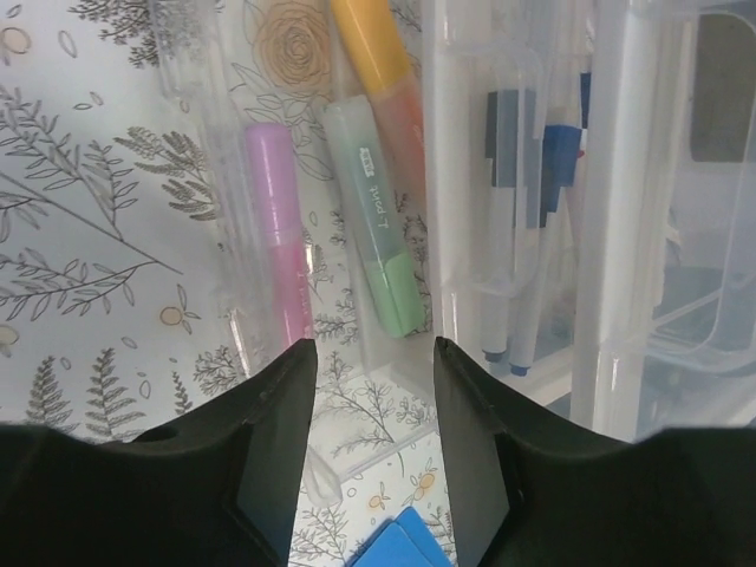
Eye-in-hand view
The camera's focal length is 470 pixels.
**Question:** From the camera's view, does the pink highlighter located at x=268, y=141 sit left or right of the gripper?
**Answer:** left

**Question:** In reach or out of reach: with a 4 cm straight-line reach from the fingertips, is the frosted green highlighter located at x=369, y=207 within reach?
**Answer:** No

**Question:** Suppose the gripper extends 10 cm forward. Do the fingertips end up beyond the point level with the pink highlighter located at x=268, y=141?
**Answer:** Yes

